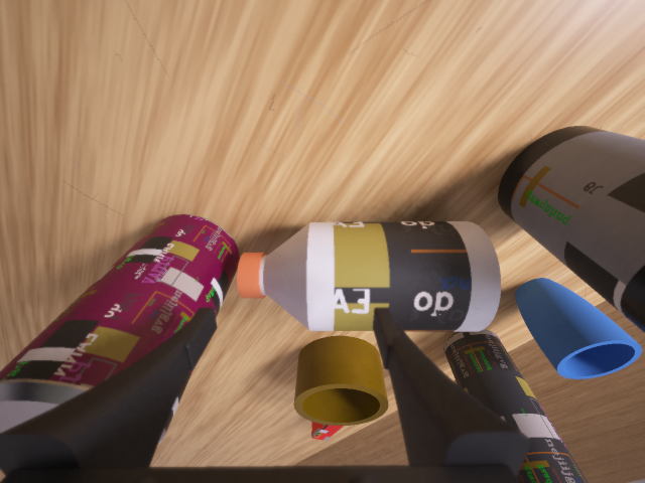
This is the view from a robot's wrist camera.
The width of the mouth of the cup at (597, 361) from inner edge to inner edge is 4.0 centimeters.
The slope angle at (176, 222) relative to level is 90°.
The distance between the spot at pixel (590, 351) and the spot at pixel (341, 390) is 22.7 centimeters.
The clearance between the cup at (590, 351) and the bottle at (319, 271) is 6.8 centimeters.
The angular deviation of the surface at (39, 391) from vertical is 45°.
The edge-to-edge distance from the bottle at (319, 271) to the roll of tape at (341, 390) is 8.2 centimeters.
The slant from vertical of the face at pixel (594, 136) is 0°.
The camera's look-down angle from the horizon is 55°.
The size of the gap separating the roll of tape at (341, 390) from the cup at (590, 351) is 13.1 centimeters.
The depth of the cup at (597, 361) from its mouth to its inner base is 6.0 centimeters.
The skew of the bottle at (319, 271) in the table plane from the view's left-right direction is 1°.
